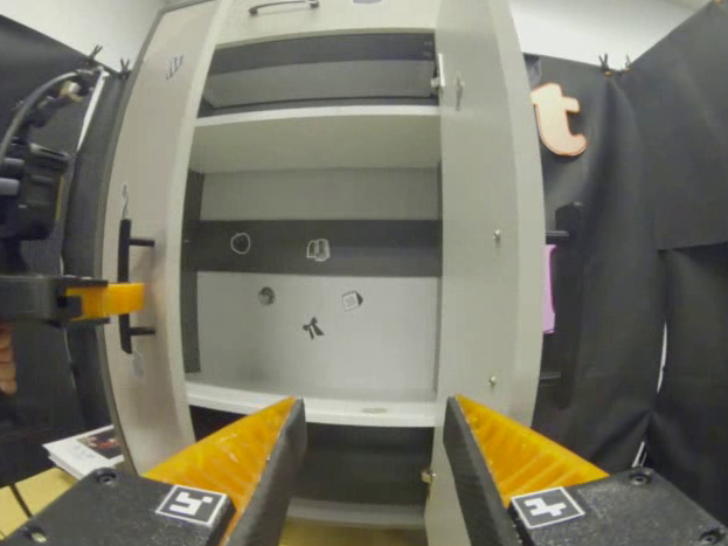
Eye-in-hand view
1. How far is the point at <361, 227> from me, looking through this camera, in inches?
30.2in
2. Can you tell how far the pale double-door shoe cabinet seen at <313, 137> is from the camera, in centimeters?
54.7cm
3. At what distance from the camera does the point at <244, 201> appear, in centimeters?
78.5cm
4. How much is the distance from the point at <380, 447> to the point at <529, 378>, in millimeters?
580mm
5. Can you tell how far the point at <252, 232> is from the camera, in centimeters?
78.6cm
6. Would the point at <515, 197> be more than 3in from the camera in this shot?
yes
